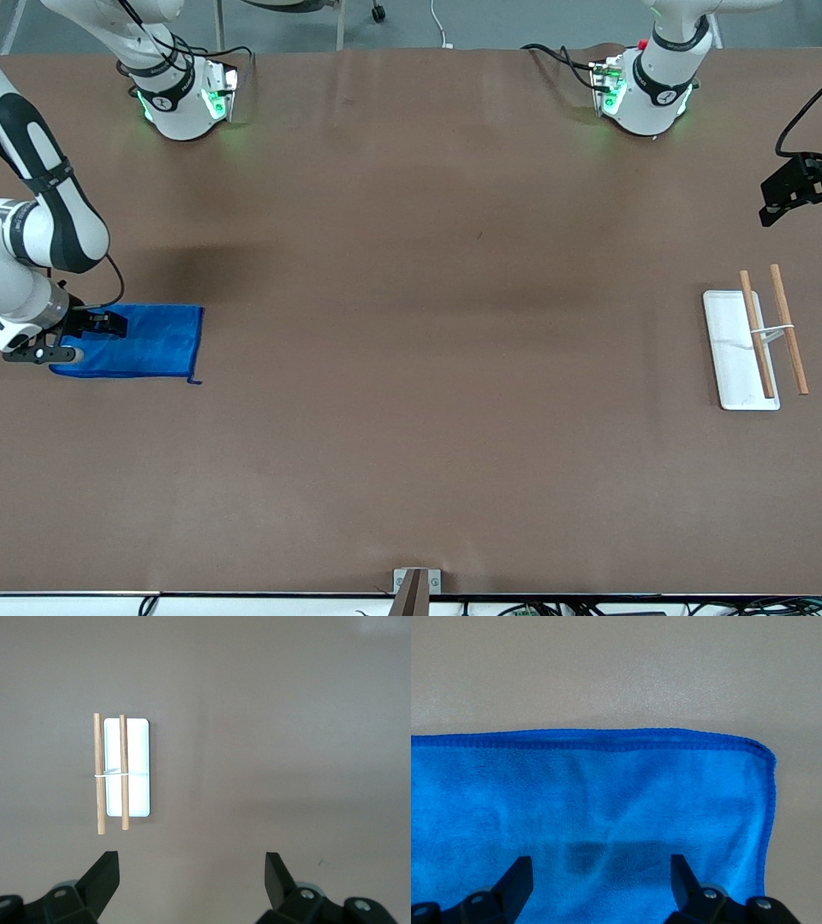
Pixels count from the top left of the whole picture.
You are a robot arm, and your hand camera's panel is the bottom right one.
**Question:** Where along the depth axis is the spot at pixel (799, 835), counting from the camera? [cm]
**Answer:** ~16.4 centimetres

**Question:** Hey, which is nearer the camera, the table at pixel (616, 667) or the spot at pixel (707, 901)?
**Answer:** The spot at pixel (707, 901)

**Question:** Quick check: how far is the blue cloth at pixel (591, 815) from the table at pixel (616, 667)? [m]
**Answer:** ~0.094 metres

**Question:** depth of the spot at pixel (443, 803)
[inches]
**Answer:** ~6.3 inches

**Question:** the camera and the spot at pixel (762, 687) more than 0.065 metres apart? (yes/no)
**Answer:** Yes

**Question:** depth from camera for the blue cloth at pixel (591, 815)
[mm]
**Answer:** ~160 millimetres

